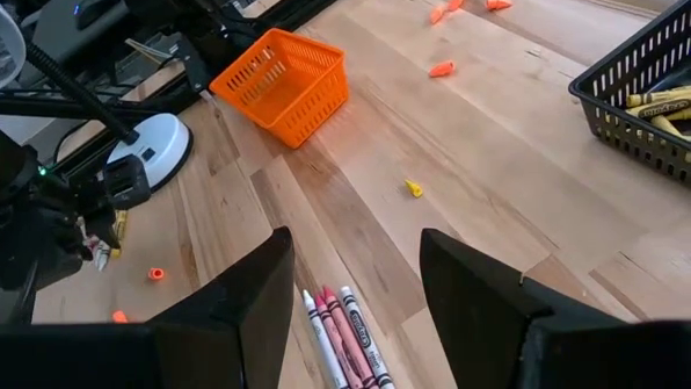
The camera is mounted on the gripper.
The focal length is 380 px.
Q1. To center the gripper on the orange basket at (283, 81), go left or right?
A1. Should be left.

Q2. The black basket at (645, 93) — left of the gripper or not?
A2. nope

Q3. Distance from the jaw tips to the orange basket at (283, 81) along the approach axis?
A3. Approx. 0.414 m.

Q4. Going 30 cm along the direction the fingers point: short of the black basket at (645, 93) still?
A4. nope

